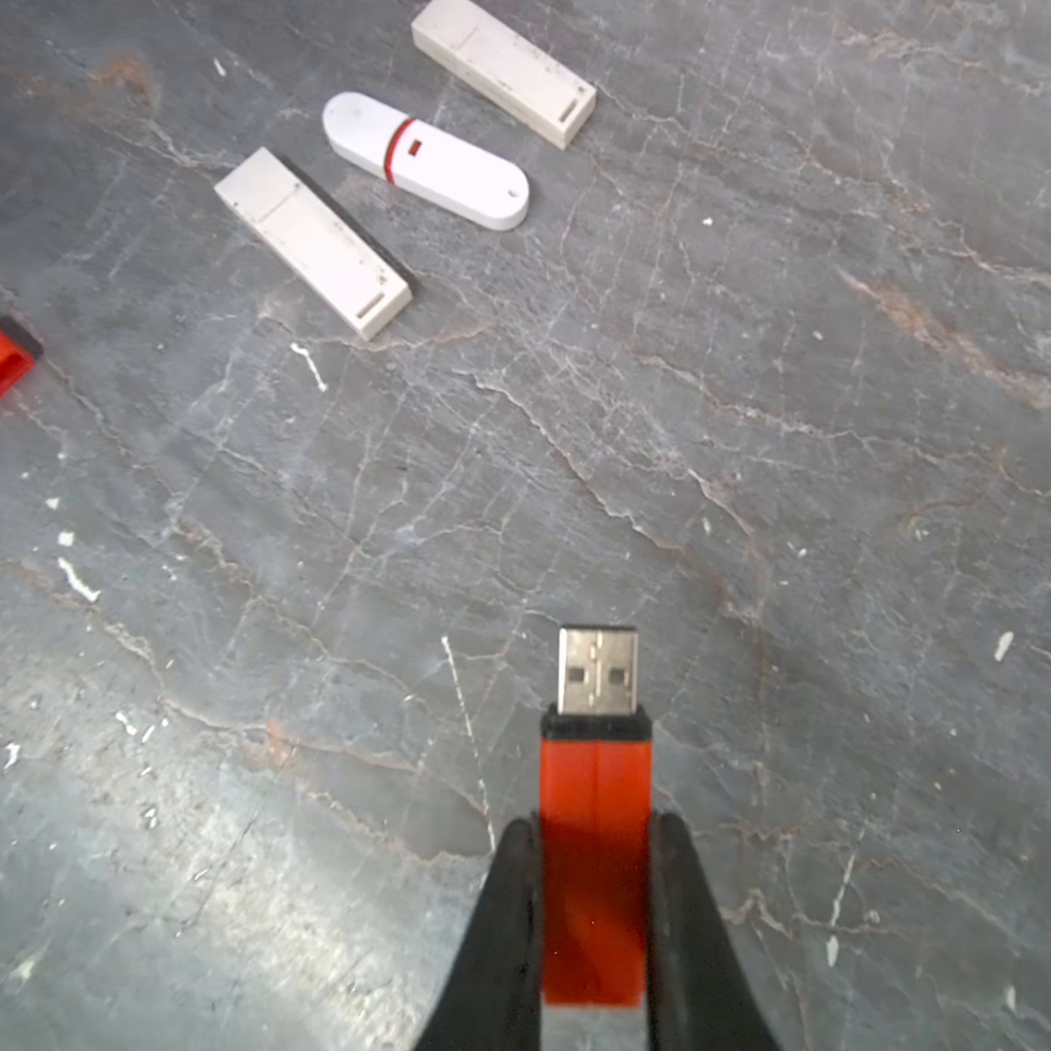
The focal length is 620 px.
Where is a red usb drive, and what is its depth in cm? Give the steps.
Pixel: (593, 725)
Endpoints: (540, 815), (649, 818)
Size in the image = sqrt((649 - 540)^2 + (818 - 815)^2) = 109 px
Actual size: about 1.5 cm
Distance from the camera = focal length * actual size / size in the image = 620 * 1.5 / 109 = 8.5 cm
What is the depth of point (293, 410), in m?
0.167
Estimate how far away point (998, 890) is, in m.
0.163
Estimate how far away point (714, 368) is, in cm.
18.3
